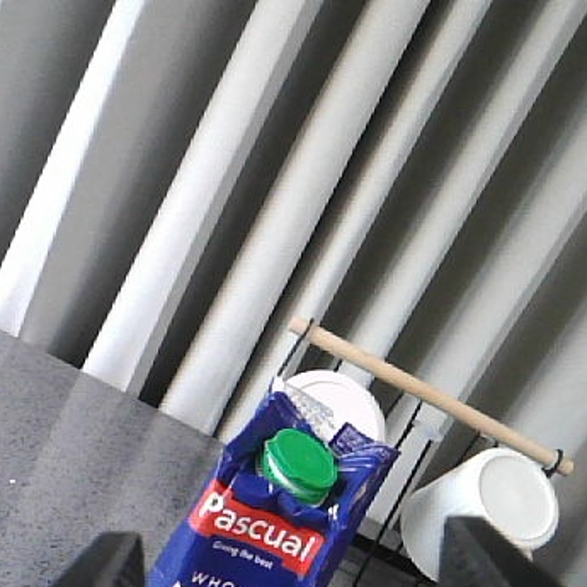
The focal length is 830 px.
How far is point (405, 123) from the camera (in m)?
0.728
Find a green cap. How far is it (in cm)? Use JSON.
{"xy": [296, 463], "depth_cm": 32.4}
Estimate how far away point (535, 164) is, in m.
0.744
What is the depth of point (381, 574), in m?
0.718
